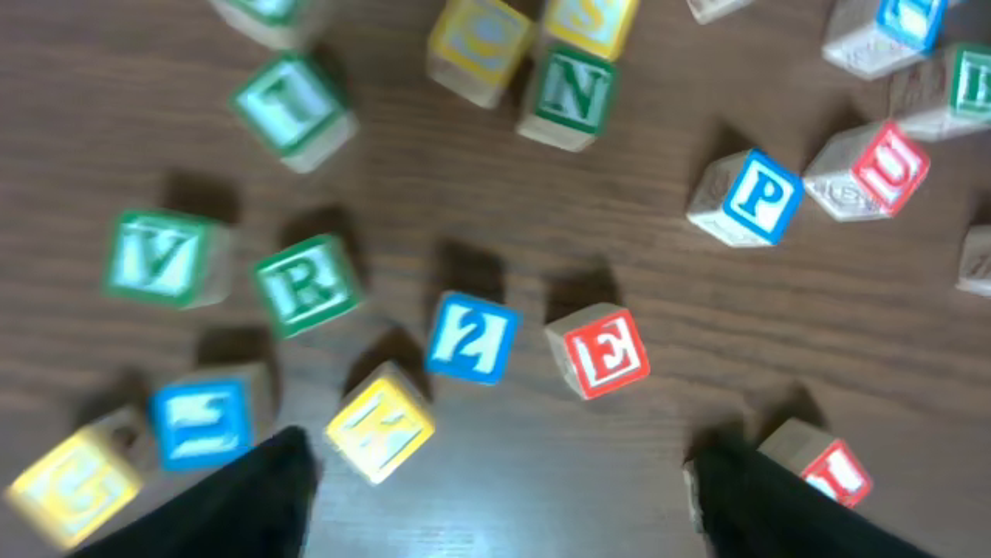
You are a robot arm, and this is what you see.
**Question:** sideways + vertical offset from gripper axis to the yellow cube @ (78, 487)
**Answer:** 14.6cm left, 6.9cm down.

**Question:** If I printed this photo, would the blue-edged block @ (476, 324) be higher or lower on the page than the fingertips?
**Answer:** Higher.

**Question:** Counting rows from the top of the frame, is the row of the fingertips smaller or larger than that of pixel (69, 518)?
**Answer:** Smaller.

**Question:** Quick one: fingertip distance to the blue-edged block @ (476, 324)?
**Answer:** 9.9cm.

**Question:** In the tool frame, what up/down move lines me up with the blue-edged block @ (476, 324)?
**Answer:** 2.8cm down.

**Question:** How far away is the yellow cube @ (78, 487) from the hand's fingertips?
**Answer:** 17.0cm.

